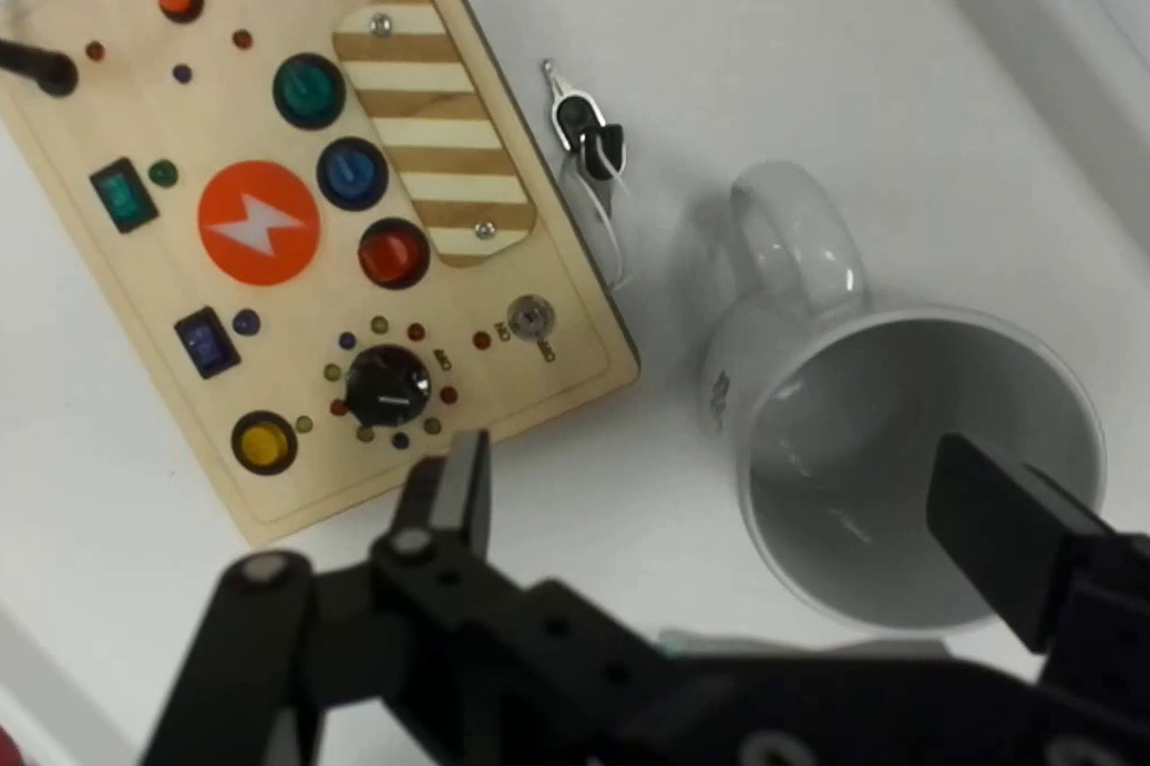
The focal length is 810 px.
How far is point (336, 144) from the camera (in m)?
0.253
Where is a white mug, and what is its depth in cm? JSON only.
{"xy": [852, 468], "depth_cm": 27.6}
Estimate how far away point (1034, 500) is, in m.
0.130
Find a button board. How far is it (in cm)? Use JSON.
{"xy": [308, 311], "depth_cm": 26.5}
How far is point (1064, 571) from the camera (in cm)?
12.3
